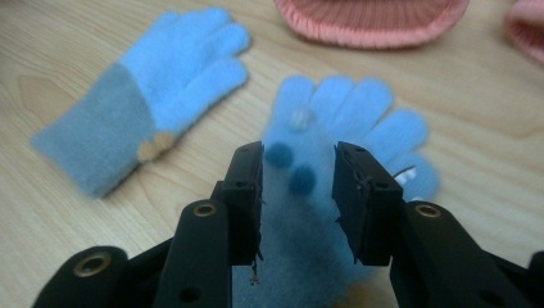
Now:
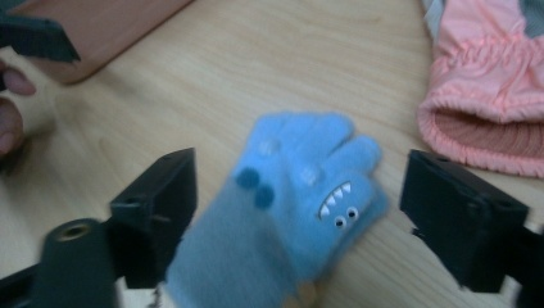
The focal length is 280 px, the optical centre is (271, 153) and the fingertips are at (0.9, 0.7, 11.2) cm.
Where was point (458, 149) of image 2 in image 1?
[313, 26]
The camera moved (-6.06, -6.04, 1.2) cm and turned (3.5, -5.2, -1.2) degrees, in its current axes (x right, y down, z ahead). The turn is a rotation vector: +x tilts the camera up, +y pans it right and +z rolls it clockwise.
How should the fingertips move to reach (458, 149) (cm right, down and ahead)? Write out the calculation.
Same point in image 1: (313, 26)
Lens distortion: small
Corrected for the turn = (313, 26) rotated by (-3.5, 5.2, 1.2) degrees = (340, 45)
Shift in x = 340 − 458 = -118 px
Pixels from centre = 340 − 271 = 69 px
Depth = (focal length × move right − pixels from centre × move ahead) ÷ shift = (280 × (-6.06) − 69 × 1.2) ÷ (-118) = (-1696.8 − 82.8) ÷ (-118) = -1779.6 ÷ (-118) = 15.1 cm
Right of the camera = (x − centre x) × depth ÷ focal length = (458 − 271) × 15.1 ÷ 280 = 10.1 cm
Down from the camera = (y − centre y) × depth ÷ focal length = (149 − 153) × 15.1 ÷ 280 = -0.2 cm
Offset = (right, down, depth) − fingertips = (10.1, -0.2, 15.1) − (0.9, 0.7, 11.2) = (9.2, -0.9, 3.9) cm
Is that point where the fingertips would close? no
